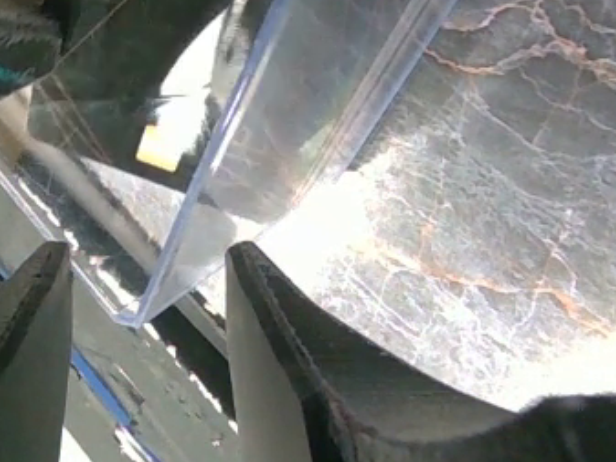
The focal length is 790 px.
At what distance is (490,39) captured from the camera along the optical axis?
0.144 m

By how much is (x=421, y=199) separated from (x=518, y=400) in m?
0.048

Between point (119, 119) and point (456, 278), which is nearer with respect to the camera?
point (119, 119)

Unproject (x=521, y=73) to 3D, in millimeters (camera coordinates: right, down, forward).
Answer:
(36, -28, 144)

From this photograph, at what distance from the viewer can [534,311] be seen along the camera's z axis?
0.167 m

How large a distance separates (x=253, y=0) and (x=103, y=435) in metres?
0.263

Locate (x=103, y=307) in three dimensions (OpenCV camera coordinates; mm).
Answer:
(-75, 28, 284)

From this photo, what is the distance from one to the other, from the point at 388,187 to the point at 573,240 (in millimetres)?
38

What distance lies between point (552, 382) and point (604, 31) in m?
0.073

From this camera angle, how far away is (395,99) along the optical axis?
0.162 m

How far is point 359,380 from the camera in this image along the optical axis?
3.37 inches

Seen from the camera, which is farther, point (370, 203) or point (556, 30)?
point (370, 203)

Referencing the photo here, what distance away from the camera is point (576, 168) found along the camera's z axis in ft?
0.481

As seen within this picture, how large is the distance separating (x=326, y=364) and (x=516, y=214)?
0.080 m

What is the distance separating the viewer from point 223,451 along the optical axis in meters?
0.272

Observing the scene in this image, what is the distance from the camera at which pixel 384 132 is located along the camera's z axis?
168 millimetres

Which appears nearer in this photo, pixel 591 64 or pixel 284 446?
pixel 284 446

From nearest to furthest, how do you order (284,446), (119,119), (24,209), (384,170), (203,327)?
(284,446), (119,119), (384,170), (203,327), (24,209)

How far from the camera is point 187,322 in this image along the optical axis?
0.847 feet

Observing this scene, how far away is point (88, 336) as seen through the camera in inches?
11.85

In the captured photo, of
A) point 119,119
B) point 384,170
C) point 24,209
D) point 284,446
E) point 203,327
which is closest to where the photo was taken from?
point 284,446

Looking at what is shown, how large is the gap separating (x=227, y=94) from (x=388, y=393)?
51 mm

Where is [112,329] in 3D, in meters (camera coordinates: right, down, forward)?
(-0.072, 0.036, 0.286)
